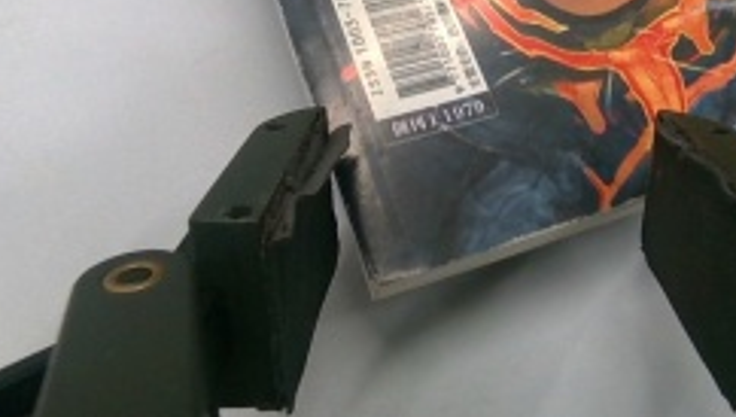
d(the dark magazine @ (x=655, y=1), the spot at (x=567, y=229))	46 millimeters
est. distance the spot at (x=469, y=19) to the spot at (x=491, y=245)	39 millimeters
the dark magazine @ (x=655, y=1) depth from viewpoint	107 millimeters
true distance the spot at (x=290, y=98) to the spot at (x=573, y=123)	58 millimeters
